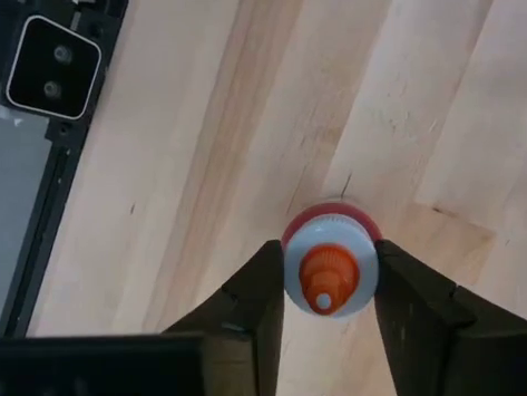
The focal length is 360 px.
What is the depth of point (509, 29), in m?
0.174
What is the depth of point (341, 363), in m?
0.193
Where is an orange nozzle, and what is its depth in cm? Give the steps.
Position in the image: (328, 267)
Endpoints: (305, 298), (350, 253)
Span in the image = √((350 - 305)² + (298 - 253)²) = 64 px
Physical span ≈ 1.7 cm
Depth = focal length · physical span / span in the image = 360 · 1.7 / 64 = 9.6 cm
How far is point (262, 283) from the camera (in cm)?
7.7
